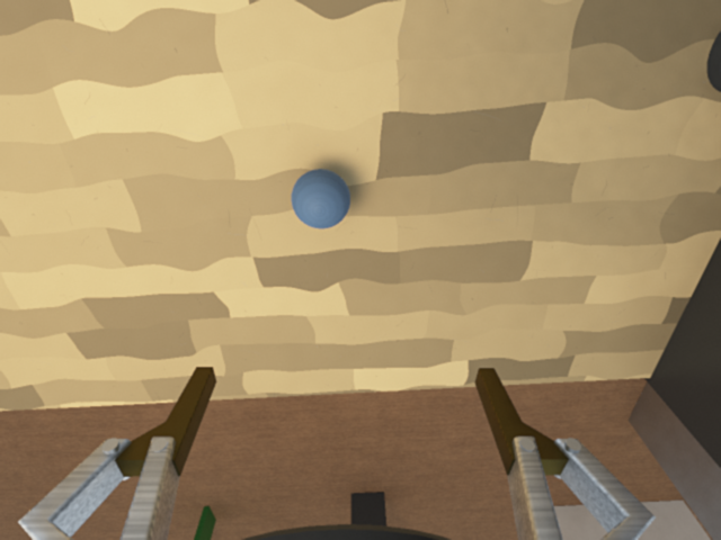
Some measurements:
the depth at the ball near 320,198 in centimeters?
39.8
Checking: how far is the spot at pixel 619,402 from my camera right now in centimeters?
167.2
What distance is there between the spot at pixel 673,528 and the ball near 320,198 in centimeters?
273.7
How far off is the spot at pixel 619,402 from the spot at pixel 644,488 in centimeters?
81.6
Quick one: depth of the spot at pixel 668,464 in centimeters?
150.7
